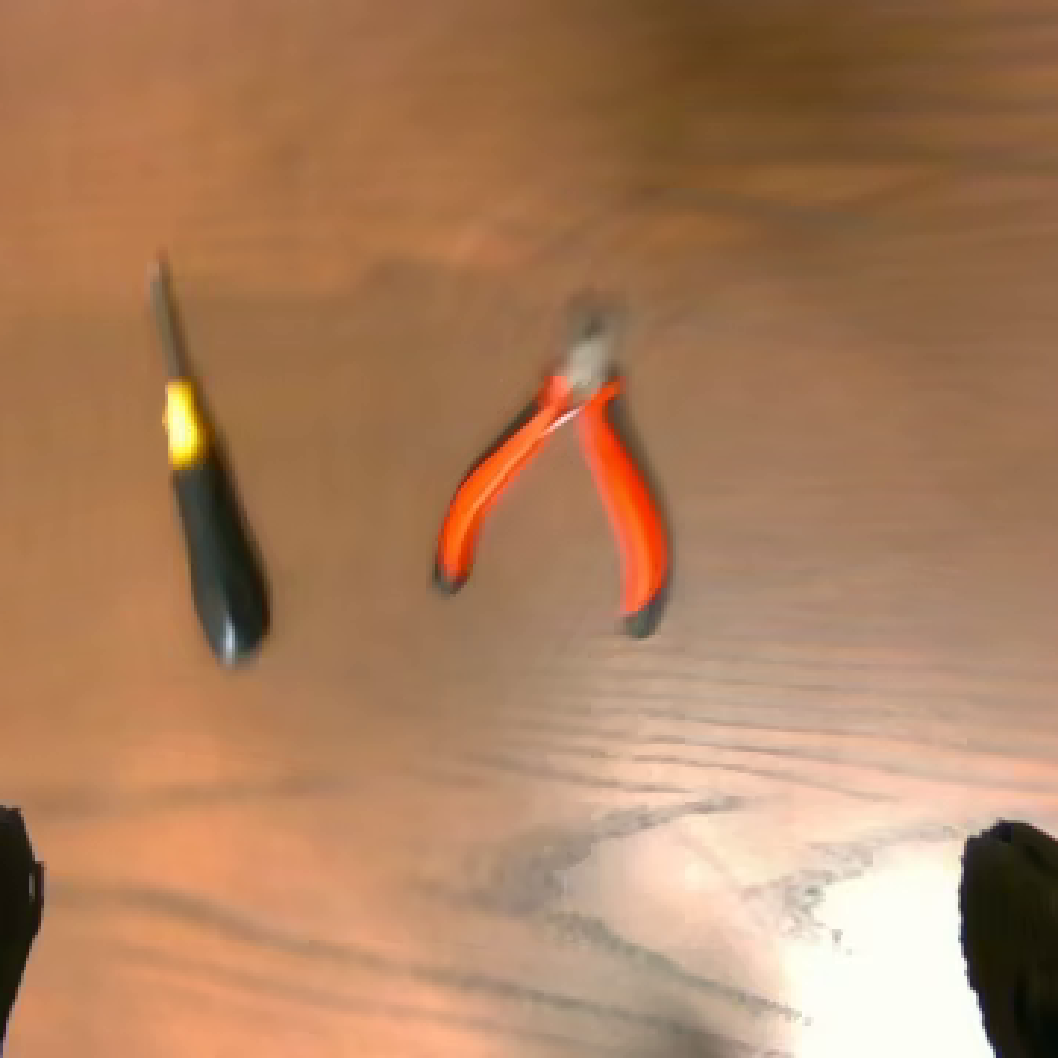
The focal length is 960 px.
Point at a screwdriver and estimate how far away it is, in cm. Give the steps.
Position in the image: (224, 568)
Edges: (150, 277), (246, 659)
Size in pixels = √((246 − 150)² + (659 − 277)²) = 394 px
Real size ≈ 14.8 cm
Distance = focal length × real size / size in pixels = 960 × 14.8 / 394 = 36.1 cm
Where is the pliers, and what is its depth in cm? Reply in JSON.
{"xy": [577, 395], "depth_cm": 31.2}
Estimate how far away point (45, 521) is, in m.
0.381
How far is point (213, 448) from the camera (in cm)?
35.4
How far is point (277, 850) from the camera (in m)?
0.360
